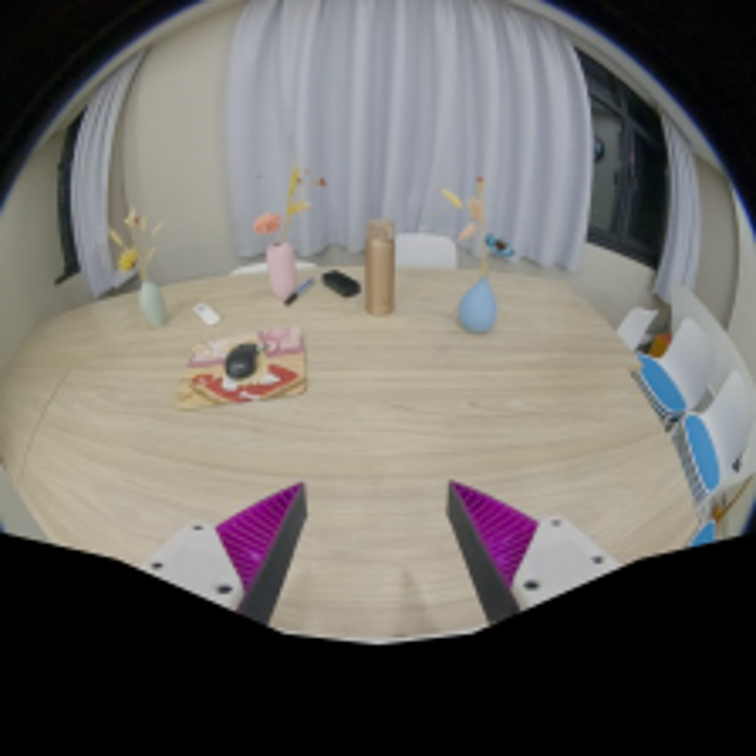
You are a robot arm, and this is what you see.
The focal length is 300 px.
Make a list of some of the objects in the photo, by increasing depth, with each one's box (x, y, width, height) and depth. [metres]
- small white object: [142, 520, 101, 91], 0.069 m
- small white object: [513, 516, 108, 92], 0.069 m
- black computer mouse: [226, 344, 34, 37], 0.485 m
- patterned mouse pad: [176, 327, 131, 81], 0.513 m
- brown bottle: [364, 219, 31, 98], 0.555 m
- green vase: [138, 280, 27, 47], 0.569 m
- blue vase: [459, 277, 37, 57], 0.580 m
- pink vase: [267, 243, 30, 57], 0.640 m
- small white object: [192, 304, 27, 20], 0.669 m
- black case: [321, 270, 40, 27], 0.736 m
- white chair: [395, 233, 64, 37], 1.191 m

